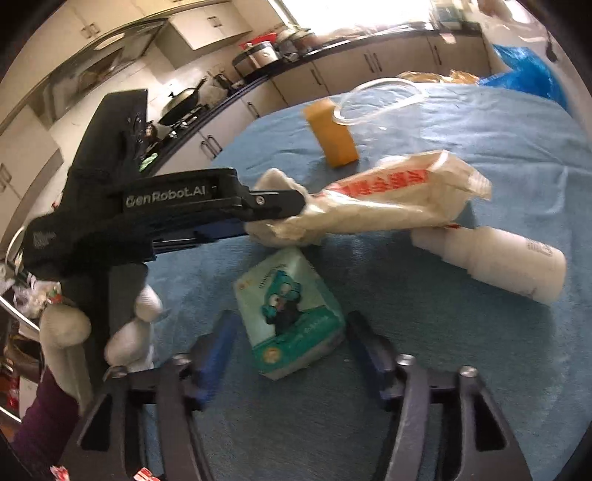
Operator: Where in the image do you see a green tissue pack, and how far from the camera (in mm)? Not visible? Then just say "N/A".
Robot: 292,315, 122 mm
